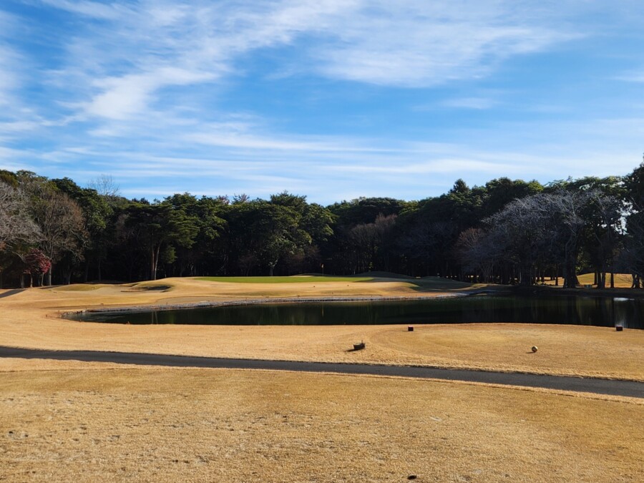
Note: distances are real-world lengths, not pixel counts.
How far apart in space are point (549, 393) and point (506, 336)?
36.8 ft

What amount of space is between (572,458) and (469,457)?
1546 millimetres

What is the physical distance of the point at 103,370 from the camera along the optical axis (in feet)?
48.2

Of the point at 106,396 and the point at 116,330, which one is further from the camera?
the point at 116,330

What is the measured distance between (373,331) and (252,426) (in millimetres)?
17082

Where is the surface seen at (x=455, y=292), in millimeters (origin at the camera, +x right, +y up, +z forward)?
(16199, -6167, 60031)

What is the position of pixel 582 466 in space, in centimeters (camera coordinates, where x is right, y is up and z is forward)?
(371, -321, 705)

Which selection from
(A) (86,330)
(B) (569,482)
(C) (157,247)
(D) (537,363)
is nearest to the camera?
(B) (569,482)

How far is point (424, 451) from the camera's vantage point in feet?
24.8

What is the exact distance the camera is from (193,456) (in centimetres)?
745

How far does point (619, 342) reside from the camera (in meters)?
20.7

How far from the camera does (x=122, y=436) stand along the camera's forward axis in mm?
8383

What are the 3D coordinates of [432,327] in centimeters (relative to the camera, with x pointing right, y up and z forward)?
(614, -477, 2747)

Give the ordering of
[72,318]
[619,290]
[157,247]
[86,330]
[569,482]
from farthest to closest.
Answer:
[157,247]
[619,290]
[72,318]
[86,330]
[569,482]

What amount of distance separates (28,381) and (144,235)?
2367 inches

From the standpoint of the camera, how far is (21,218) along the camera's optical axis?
4984cm

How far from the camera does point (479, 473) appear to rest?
6.80m

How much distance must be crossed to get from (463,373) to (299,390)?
5.58m

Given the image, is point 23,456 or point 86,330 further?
point 86,330

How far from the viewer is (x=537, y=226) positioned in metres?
62.2

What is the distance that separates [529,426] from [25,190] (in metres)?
67.0

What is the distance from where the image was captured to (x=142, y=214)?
70.2 metres
